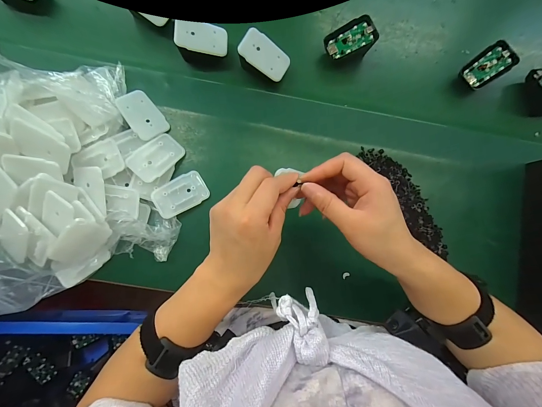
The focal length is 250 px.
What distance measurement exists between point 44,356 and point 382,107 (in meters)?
0.779

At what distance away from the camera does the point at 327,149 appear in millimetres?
371

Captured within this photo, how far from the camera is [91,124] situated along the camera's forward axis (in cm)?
31.3

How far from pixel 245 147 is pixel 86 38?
27.4 cm

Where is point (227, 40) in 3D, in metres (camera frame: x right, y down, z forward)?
(-0.061, -0.226, 0.349)

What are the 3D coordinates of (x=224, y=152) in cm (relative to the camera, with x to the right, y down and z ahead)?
(-6.5, -7.3, 35.6)

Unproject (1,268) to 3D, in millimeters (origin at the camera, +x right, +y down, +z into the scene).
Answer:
(-344, 82, 321)

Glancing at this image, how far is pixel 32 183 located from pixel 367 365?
386 millimetres

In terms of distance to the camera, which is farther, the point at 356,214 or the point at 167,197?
the point at 167,197

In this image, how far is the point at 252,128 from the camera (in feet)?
1.184

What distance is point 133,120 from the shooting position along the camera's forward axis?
33.4 centimetres

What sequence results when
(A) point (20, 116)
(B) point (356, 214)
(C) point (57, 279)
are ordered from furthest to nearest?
(C) point (57, 279), (A) point (20, 116), (B) point (356, 214)

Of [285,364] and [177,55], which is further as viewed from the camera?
[177,55]

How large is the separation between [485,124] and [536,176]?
10.9 cm

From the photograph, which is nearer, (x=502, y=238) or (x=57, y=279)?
(x=57, y=279)

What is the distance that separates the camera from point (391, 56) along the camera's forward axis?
0.384 metres

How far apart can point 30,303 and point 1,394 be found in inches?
15.70

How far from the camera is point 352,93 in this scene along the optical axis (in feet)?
1.245

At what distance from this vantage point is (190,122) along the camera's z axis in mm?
353

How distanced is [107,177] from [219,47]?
0.227 metres

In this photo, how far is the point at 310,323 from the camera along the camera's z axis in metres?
0.202

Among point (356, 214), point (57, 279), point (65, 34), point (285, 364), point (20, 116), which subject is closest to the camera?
point (285, 364)

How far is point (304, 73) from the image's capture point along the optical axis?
0.381 metres
